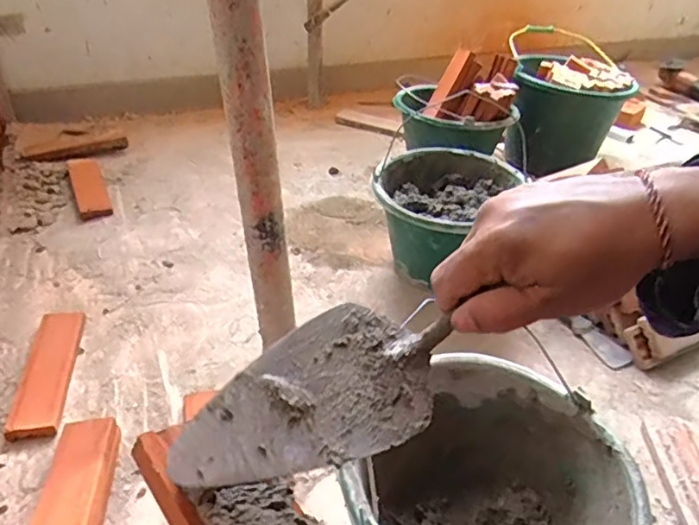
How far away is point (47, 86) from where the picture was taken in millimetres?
1464

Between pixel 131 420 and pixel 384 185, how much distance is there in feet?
1.707

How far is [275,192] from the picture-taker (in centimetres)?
53.9

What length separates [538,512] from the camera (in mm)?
591

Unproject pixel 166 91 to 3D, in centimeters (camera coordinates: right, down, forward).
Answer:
(-50.9, -47.5, 156.4)

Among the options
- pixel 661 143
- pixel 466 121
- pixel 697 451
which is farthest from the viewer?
pixel 661 143

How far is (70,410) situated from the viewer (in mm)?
742

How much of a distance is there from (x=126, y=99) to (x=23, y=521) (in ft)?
4.001

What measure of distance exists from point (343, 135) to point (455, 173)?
1.755ft

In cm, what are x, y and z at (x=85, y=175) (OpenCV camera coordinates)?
(-57.1, -18.8, 122.1)

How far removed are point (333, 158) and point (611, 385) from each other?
2.760 feet

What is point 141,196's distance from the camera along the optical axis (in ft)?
3.917

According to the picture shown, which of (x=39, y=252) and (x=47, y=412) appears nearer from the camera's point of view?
(x=47, y=412)

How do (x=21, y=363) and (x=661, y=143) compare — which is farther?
(x=661, y=143)

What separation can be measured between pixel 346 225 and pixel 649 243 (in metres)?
0.880

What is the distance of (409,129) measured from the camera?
1203 mm

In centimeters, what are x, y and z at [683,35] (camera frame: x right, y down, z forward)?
(125.4, -85.0, 211.6)

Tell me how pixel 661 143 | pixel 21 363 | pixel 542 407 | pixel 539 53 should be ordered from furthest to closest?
pixel 661 143 → pixel 539 53 → pixel 21 363 → pixel 542 407

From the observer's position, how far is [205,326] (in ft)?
2.901

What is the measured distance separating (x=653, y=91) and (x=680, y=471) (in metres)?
1.401

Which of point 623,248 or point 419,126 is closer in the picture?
point 623,248

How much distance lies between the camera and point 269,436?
0.293 m

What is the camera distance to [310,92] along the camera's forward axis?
65.52 inches
